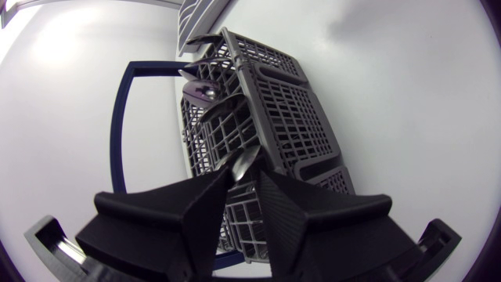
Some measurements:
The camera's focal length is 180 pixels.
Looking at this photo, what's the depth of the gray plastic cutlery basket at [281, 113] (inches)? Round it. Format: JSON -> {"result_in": 6}
